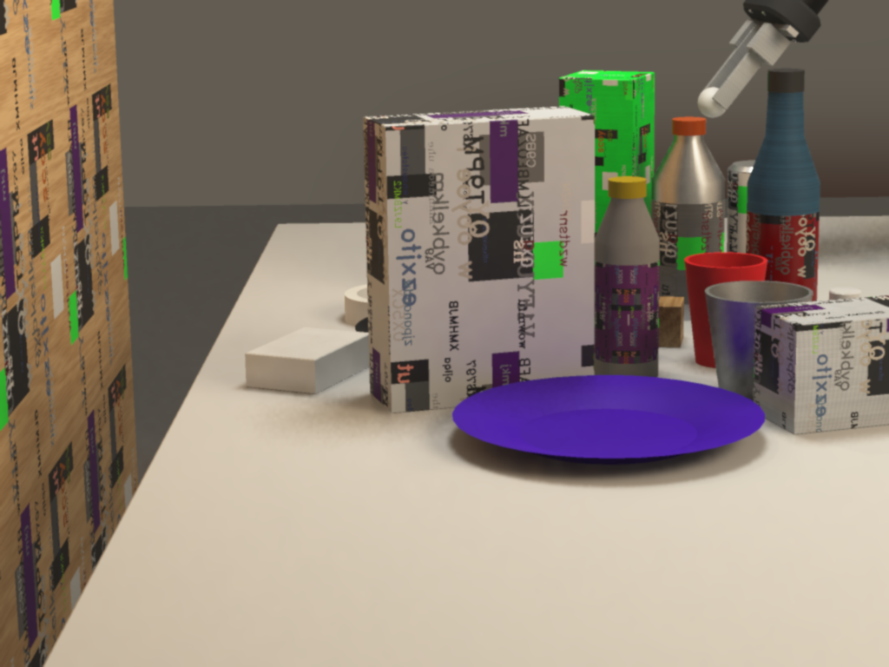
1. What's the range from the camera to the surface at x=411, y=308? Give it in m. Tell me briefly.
Somewhere near 1.50 m.
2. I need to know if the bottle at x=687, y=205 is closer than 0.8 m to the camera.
nope
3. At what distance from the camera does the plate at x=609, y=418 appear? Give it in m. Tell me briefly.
Its depth is about 1.48 m.
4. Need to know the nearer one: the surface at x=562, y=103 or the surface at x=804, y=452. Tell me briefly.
The surface at x=804, y=452 is the nearer one.
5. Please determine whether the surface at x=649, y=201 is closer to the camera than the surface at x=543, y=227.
nope
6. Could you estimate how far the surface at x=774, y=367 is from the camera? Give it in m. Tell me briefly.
Looks like 1.46 m.
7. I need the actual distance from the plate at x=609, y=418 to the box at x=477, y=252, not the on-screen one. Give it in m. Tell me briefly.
0.16 m
